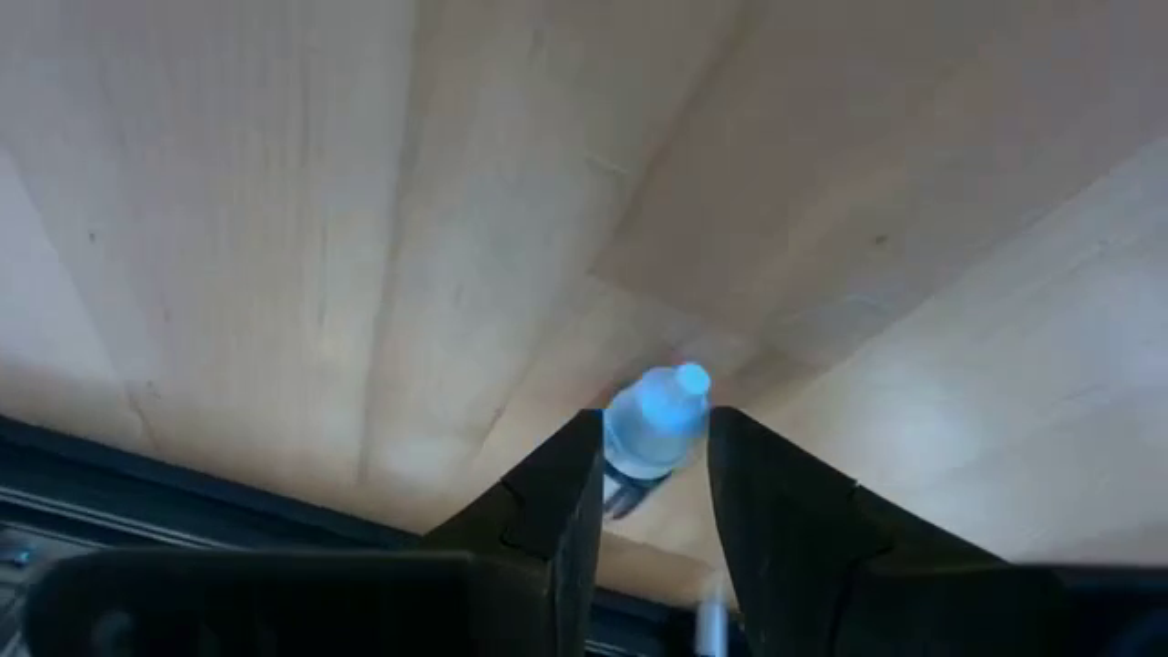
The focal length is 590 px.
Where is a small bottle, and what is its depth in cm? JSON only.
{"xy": [654, 413], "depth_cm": 10.9}
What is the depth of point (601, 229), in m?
0.088
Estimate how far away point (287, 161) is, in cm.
8.7
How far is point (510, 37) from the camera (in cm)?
6.8
